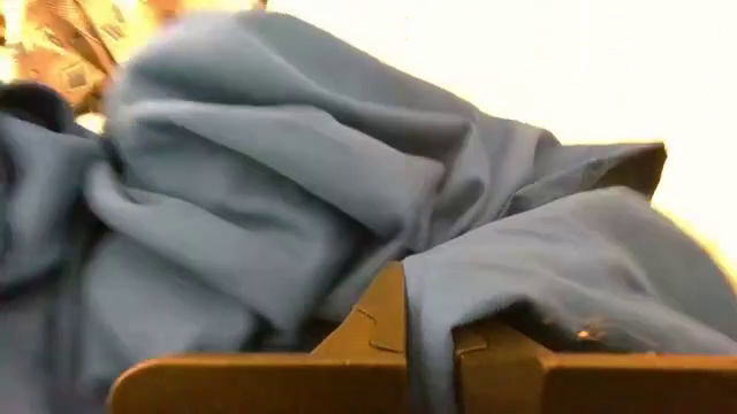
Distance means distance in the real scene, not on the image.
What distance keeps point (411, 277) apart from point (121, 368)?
13.7 cm

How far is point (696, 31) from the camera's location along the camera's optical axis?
1.117ft

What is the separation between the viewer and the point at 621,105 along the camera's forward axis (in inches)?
13.48

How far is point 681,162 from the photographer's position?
300 millimetres

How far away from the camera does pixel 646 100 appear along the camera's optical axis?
1.099 feet

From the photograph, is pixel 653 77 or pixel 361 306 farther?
pixel 653 77

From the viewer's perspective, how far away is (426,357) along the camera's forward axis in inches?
2.89

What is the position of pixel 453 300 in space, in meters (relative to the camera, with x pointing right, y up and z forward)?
(0.017, -0.018, 0.076)

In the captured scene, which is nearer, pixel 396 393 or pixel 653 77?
pixel 396 393

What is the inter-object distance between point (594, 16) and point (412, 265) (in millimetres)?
423

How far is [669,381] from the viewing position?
35 mm

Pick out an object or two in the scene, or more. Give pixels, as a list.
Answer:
- blue cloth [288,207]

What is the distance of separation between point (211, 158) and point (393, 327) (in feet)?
0.408

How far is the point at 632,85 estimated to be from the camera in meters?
0.345

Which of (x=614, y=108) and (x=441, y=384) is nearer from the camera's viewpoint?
(x=441, y=384)

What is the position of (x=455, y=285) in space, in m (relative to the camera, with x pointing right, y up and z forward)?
(0.018, -0.016, 0.081)

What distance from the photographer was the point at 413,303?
82mm

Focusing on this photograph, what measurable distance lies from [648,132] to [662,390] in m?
0.367
